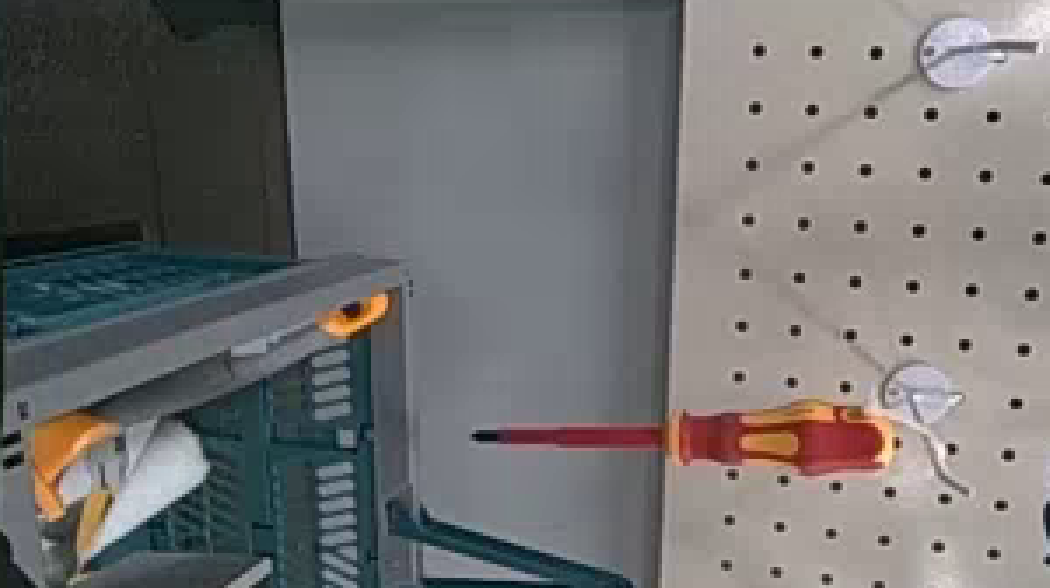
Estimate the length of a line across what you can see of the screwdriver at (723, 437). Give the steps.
True size: about 19.9 cm
Edges: (474, 437), (894, 437)
Apparent size = 894 - 474 = 420 px
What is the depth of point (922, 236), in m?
0.39
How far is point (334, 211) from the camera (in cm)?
48.7
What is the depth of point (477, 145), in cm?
45.9
